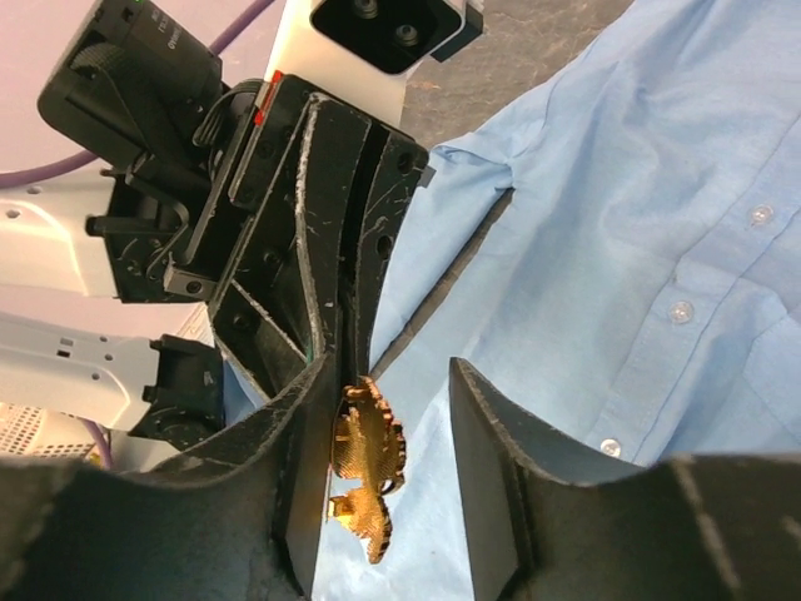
1. Could you work out how far sideways the hand must move to line up with the cloth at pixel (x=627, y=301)?
[1] left: 14 cm
[2] right: 14 cm
2
2. Tell me which way, left or right, the TCP should go for the white shirt button at pixel (x=682, y=312).
[1] left
[2] right
2
3. Along the line the hand is pointing, how far ahead of the fingertips does the white shirt button at pixel (x=682, y=312) lie?
[1] 2 cm
[2] 1 cm
[3] 4 cm
[4] 8 cm
4
